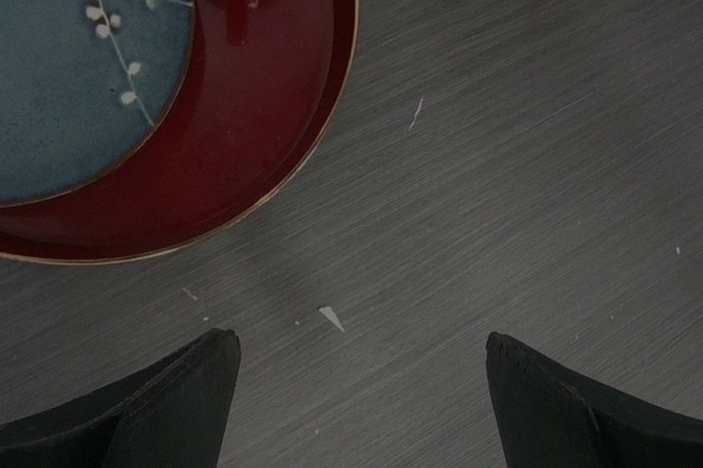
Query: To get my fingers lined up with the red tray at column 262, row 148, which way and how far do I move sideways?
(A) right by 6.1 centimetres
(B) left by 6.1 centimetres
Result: (B)
